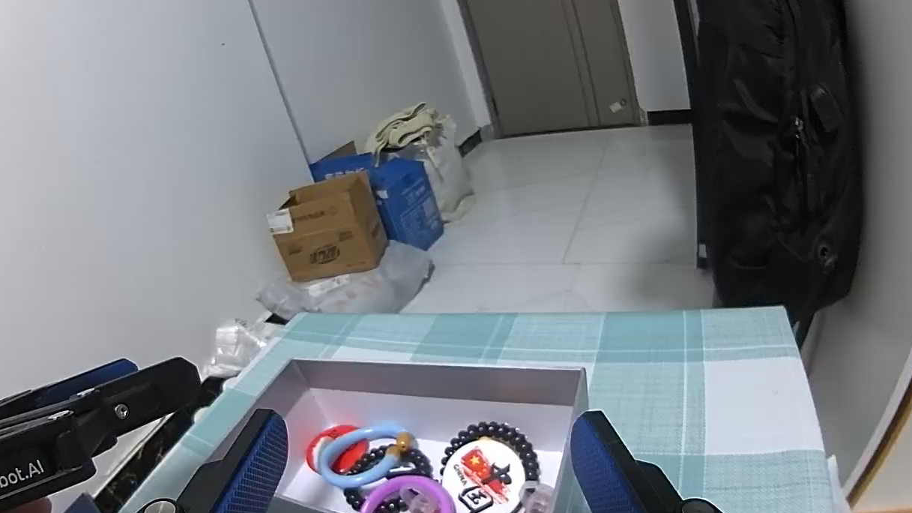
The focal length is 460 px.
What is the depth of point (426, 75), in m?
2.026
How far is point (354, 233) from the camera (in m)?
1.156
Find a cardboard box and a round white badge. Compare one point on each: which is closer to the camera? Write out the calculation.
Cardboard box: at (328, 230), depth ≈ 115.7 cm
Round white badge: at (482, 474), depth ≈ 21.2 cm
Depths: 21.2 < 115.7
Answer: round white badge
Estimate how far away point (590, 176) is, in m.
1.698
